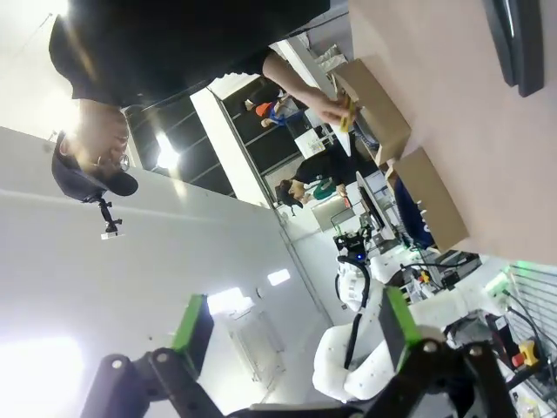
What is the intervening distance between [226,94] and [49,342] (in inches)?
216.01

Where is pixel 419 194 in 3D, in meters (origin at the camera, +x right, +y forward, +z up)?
(0.325, 0.671, 0.048)

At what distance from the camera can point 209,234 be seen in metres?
3.500

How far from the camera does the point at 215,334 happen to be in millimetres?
2582

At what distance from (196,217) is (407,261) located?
2.277 m

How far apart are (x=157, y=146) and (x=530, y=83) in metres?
5.689

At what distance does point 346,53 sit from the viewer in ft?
12.019

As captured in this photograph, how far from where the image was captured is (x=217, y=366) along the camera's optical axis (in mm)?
2350

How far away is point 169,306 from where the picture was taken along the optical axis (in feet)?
7.486

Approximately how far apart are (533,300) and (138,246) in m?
2.472

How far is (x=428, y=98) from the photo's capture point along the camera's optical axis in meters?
0.489

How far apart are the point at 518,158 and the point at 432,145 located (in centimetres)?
29.6

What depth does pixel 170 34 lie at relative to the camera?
0.537 m

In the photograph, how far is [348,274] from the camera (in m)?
1.189

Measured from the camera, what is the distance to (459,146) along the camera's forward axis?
475 mm

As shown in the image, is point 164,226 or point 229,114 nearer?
point 164,226

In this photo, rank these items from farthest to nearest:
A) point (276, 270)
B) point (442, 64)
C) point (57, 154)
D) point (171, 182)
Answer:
point (276, 270), point (171, 182), point (57, 154), point (442, 64)

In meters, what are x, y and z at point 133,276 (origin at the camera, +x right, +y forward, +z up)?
(-1.056, 2.093, -0.445)

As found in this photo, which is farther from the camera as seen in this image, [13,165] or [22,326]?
[13,165]

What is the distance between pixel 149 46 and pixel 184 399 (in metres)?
0.652

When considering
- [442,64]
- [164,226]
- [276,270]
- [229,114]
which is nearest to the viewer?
[442,64]

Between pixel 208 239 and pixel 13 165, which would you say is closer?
pixel 13 165

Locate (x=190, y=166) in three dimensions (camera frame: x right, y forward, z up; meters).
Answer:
(-1.588, 5.456, 0.880)
